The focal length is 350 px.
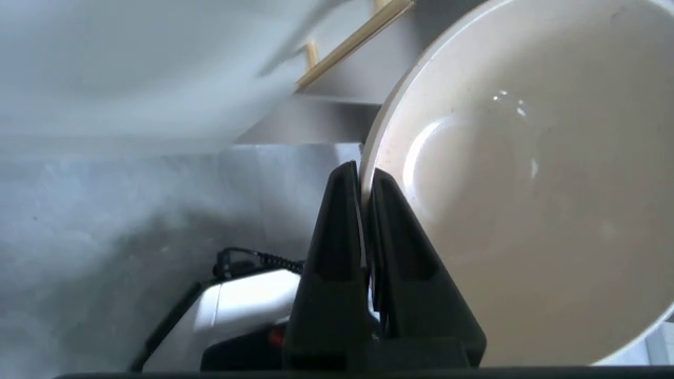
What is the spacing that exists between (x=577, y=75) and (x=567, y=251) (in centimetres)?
8.9

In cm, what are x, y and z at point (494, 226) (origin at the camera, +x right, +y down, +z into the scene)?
(8.5, 1.8, 18.5)

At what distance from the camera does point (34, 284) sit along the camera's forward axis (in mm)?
603

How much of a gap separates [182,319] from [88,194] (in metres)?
0.324

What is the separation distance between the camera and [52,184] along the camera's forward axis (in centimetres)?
61.6

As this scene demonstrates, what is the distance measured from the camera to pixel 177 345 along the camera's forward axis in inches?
20.68

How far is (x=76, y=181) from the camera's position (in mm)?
637

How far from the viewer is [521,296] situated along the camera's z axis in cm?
17.7

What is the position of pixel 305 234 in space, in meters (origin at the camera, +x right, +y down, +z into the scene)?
(-0.083, 0.107, 0.918)

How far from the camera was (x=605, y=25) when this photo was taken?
141mm

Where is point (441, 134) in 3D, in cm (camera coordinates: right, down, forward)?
(5.2, -3.0, 17.0)

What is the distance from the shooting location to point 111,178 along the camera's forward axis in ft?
2.194

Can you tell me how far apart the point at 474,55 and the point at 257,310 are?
552 mm

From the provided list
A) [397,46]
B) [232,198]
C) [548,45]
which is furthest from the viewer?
[232,198]

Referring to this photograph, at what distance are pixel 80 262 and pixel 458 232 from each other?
722 mm

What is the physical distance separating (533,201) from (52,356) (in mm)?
817

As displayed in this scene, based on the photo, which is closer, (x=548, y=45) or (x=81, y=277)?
(x=548, y=45)

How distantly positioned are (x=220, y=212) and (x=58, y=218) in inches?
11.62

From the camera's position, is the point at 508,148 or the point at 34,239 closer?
the point at 508,148

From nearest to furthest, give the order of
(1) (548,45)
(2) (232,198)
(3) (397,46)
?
1. (1) (548,45)
2. (3) (397,46)
3. (2) (232,198)

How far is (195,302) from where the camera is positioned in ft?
1.776

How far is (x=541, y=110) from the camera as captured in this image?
0.171m

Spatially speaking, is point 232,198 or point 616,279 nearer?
point 616,279
